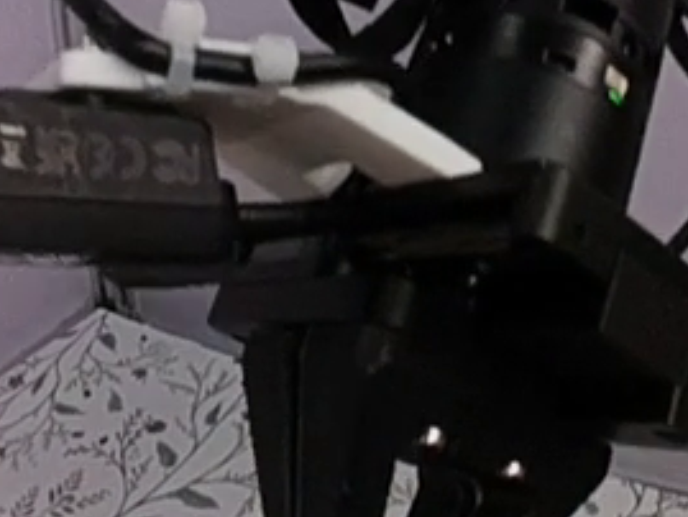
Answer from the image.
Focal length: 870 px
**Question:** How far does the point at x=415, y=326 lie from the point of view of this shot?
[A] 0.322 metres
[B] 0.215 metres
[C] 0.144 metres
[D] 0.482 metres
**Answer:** [C]

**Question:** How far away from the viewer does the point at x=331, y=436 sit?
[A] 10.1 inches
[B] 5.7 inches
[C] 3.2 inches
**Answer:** [B]

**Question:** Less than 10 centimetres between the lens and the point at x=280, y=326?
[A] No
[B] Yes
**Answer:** [A]

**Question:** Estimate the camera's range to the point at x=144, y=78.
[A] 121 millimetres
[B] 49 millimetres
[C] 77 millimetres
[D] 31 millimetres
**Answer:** [A]

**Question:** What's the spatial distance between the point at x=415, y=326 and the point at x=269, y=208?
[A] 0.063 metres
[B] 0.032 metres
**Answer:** [B]

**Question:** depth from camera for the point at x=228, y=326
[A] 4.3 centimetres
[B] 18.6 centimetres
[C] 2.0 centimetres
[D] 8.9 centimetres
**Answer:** [B]

